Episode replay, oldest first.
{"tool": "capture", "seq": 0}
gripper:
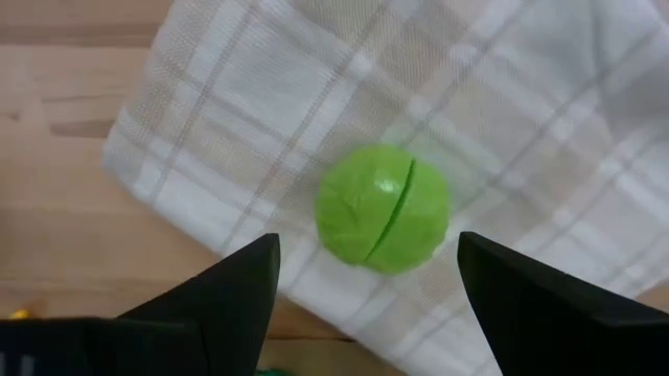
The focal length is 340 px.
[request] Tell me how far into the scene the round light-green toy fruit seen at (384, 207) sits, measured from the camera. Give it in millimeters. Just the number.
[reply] 115
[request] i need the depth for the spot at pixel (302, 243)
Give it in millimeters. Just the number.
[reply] 163
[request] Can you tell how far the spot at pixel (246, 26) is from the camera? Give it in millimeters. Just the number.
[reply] 123
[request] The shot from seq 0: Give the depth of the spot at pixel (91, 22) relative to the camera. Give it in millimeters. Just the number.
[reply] 154
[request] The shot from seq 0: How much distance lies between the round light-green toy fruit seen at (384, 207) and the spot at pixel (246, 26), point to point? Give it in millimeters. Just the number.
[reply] 82
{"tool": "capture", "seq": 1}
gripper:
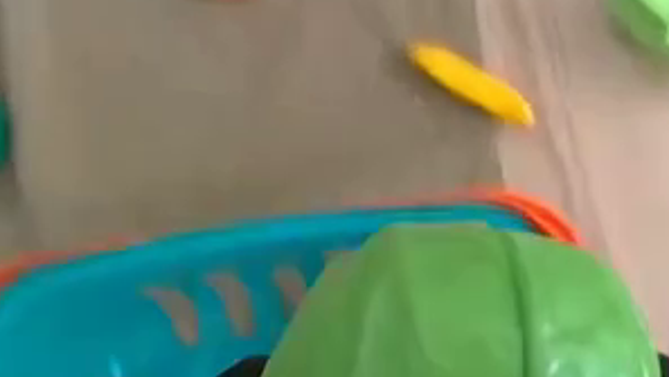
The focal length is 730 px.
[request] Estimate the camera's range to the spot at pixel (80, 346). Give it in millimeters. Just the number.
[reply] 309
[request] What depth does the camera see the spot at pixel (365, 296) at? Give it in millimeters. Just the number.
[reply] 86
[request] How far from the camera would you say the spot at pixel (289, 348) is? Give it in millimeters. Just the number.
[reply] 91
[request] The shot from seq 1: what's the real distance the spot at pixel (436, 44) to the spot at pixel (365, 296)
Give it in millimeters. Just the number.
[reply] 295
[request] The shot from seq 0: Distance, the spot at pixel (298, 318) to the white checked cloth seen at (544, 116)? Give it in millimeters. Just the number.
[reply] 176
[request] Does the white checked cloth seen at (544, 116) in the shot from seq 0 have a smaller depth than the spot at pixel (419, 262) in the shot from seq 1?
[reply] no
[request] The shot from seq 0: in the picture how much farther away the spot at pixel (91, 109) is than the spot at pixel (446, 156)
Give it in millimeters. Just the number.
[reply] 30
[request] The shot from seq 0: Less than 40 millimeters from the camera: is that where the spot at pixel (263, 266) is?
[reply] no
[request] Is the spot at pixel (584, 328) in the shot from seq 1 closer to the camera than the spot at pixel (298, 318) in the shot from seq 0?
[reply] yes
